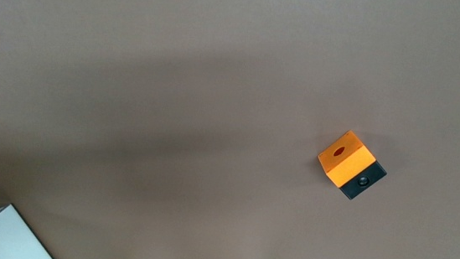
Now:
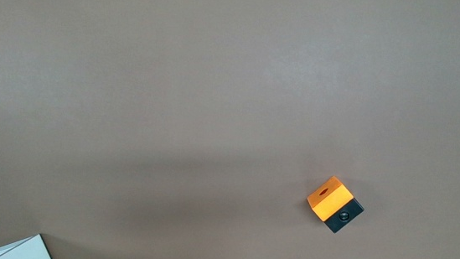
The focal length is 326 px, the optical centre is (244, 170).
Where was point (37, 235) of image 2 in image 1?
[8, 206]
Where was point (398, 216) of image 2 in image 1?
[421, 174]
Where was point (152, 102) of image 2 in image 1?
[123, 44]
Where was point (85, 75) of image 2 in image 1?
[27, 7]
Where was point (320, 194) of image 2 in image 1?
[334, 153]
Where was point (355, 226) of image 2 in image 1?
[371, 186]
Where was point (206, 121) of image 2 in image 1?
[194, 67]
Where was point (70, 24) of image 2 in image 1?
out of view
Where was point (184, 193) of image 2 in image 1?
[174, 154]
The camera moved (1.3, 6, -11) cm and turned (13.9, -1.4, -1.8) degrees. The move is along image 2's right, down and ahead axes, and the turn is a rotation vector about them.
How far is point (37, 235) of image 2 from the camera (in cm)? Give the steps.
In image 1: (8, 206)
Lens distortion: small
With the camera's turn undone = (8, 206) rotated by (-13.9, 1.4, 1.8) degrees = (5, 281)
Disparity in y = 281 - 235 = 46 px
Pixels from centre = 281 - 170 = 111 px
Depth = (focal length * move down - pixels from centre * move ahead) / disparity = (326 * 6 - 111 * (-11)) / 46 = (1956 - (-1221)) / 46 = 3177 / 46 = 69.1 cm
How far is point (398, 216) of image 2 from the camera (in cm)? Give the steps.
In image 1: (421, 174)
Lens distortion: small
With the camera's turn undone = (421, 174) rotated by (-13.9, 1.4, 1.8) degrees = (437, 262)
Disparity in y = 262 - 216 = 46 px
Pixels from centre = 262 - 170 = 92 px
Depth = (focal length * move down - pixels from centre * move ahead) / disparity = (326 * 6 - 92 * (-11)) / 46 = (1956 - (-1012)) / 46 = 2968 / 46 = 64.5 cm
